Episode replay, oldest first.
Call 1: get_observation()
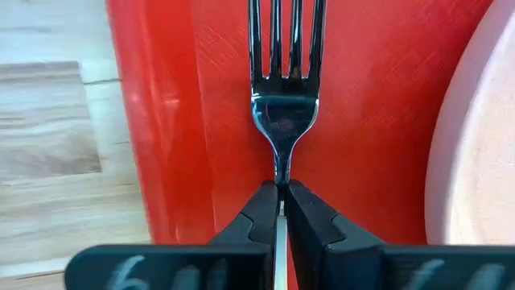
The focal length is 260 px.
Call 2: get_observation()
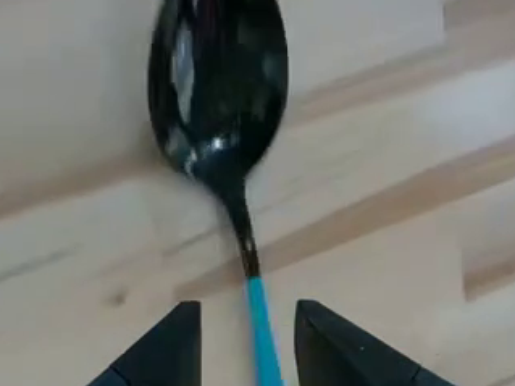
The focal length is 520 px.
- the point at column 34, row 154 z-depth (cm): 13.9
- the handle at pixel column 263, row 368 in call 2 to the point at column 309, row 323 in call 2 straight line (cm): 9.2
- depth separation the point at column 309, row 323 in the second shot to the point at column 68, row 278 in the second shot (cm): 5.3
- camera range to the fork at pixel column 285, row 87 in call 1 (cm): 9.3
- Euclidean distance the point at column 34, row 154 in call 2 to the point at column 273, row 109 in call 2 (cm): 6.7
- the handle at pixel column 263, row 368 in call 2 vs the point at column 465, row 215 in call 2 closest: handle at pixel column 263, row 368 in call 2
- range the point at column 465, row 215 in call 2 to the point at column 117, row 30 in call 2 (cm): 14.4
